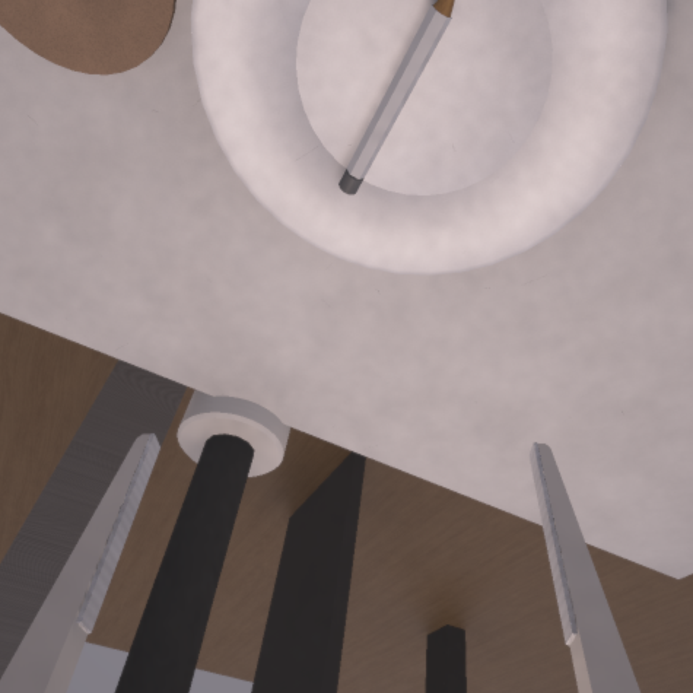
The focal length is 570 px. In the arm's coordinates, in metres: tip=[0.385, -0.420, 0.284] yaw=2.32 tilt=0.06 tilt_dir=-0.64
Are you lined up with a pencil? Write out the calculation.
Pencil: at (397, 94)
Spot straight below the gripper: (397, 107)
Gap right in the image ≈ 0.000 m
Gap up in the image ≈ 0.007 m
Image right, in the arm's axes = (cos(yaw), sin(yaw)) = (cos(2.32), sin(2.32)) = (-0.681, 0.732)
Image up, in the arm's axes = (-sin(yaw), cos(yaw)) = (-0.732, -0.681)
Move = gap right * image right + gap up * image up = 0.000 * (-0.681, 0.732) + 0.007 * (-0.732, -0.681) = (-0.005, -0.005) m
New position = tip + move = (0.385, -0.420) + (-0.005, -0.005) = (0.380, -0.425) m
Length of the move = sqrt((-0.005)^2 + (-0.005)^2) = 0.007 m
Lined up (within 0.02 m)? 0.007 < 0.02, so yes
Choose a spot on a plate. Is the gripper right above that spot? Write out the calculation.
Plate: at (458, 137)
Spot straight below the gripper: (397, 107)
Gap right in the image ≈ 0.032 m
Gap up in the image ≈ -0.019 m
Image right, in the arm's axes = (cos(yaw), sin(yaw)) = (cos(2.32), sin(2.32)) = (-0.681, 0.732)
Image up, in the arm's axes = (-sin(yaw), cos(yaw)) = (-0.732, -0.681)
Move = gap right * image right + gap up * image up = 0.032 * (-0.681, 0.732) + (-0.019) * (-0.732, -0.681) = (-0.008, 0.036) m
New position = tip + move = (0.385, -0.420) + (-0.008, 0.036) = (0.377, -0.384) m
Length of the move = sqrt((-0.008)^2 + 0.036^2) = 0.037 m
Lined up (within 0.02 m)? 0.037 >= 0.02, so no
